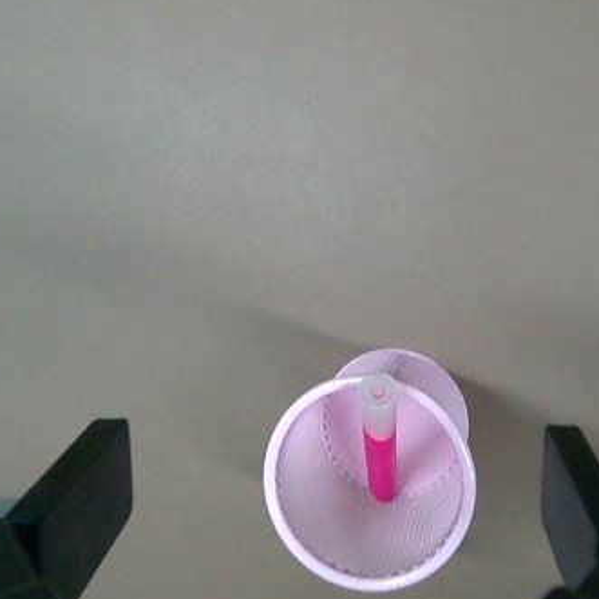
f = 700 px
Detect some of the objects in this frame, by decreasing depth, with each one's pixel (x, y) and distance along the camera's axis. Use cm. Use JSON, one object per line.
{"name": "pink mesh cup", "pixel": [370, 476], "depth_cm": 34.9}
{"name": "pink marker", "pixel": [379, 389], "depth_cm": 28.0}

